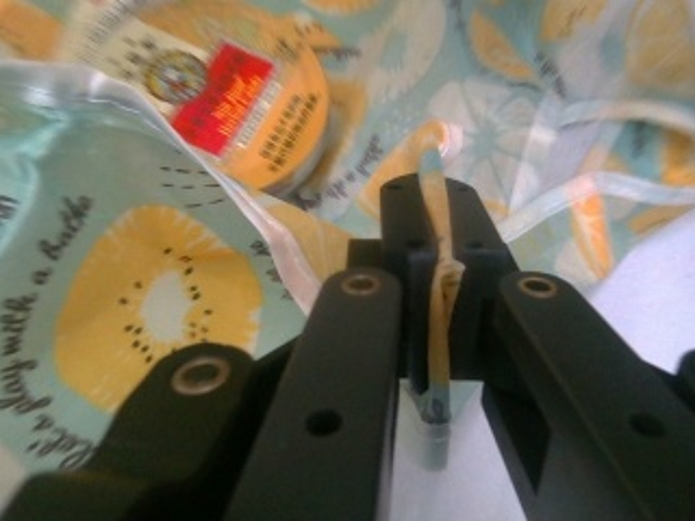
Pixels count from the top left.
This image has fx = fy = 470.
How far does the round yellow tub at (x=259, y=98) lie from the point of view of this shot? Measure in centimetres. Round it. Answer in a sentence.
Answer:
In camera coordinates, the round yellow tub at (x=259, y=98) has a depth of 15 cm.
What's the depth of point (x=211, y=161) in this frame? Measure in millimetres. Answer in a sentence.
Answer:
From the viewpoint of this photo, point (x=211, y=161) is 139 mm away.
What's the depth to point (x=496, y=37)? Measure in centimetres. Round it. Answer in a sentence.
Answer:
Point (x=496, y=37) lies at roughly 19 cm from the camera.
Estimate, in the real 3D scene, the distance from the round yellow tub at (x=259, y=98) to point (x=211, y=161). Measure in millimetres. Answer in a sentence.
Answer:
The distance separating the round yellow tub at (x=259, y=98) and point (x=211, y=161) is roughly 25 mm.
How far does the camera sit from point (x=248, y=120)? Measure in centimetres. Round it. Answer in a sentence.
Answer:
Point (x=248, y=120) is at a depth of 14 cm.
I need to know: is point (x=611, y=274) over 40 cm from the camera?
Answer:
Nope
